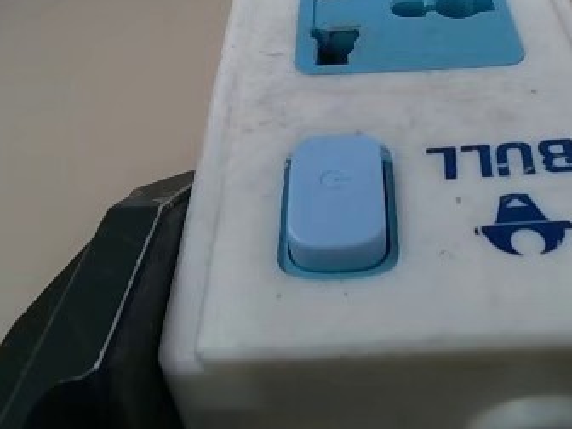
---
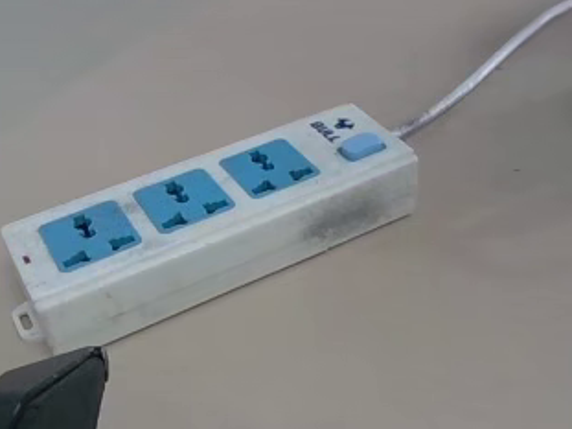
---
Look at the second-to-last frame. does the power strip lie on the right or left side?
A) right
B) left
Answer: A) right
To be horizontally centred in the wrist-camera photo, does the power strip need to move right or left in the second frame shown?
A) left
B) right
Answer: B) right
